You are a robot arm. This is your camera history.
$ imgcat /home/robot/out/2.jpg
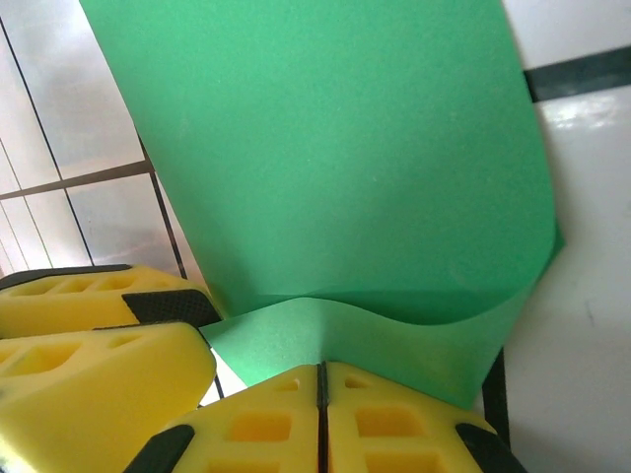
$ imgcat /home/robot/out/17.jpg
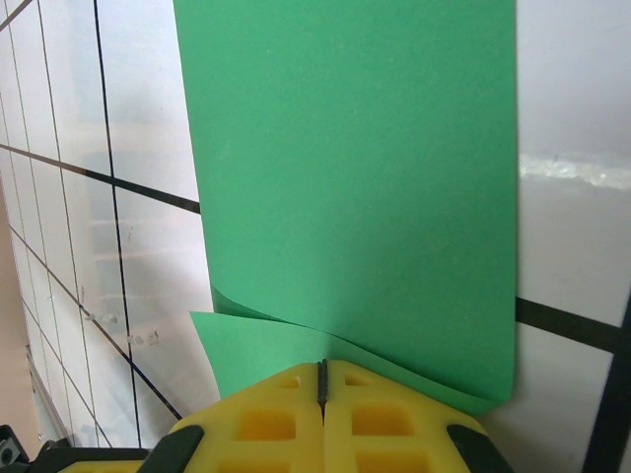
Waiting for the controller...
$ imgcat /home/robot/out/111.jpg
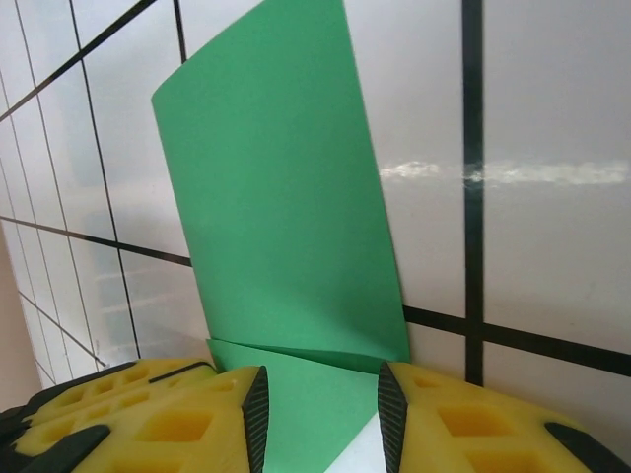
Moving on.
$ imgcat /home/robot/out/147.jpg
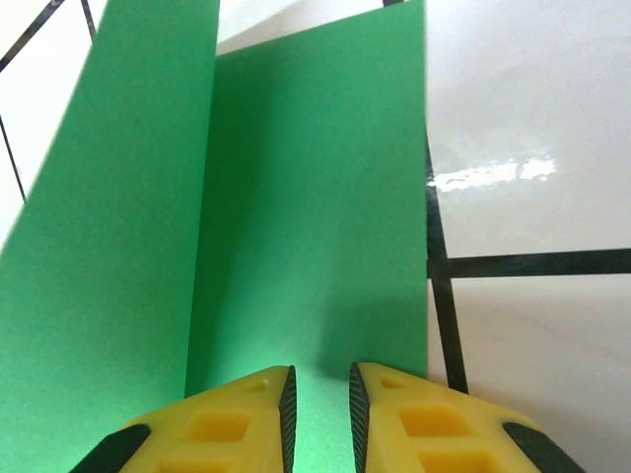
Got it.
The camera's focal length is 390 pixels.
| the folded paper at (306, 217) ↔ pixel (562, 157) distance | 5 centimeters. |
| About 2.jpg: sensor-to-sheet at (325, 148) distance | 7 centimeters. |
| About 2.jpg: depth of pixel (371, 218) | 7 centimeters. |
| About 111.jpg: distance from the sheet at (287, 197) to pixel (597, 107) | 7 centimeters. |
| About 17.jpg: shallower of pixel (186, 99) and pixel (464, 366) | Pixel (464, 366). |
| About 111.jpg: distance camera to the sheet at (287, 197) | 11 centimeters. |
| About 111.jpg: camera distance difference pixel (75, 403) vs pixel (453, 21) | 7 centimeters. |
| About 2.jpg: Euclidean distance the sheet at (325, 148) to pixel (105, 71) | 9 centimeters. |
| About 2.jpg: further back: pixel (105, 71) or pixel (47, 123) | Pixel (47, 123). |
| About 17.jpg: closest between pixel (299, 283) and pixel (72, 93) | Pixel (299, 283). |
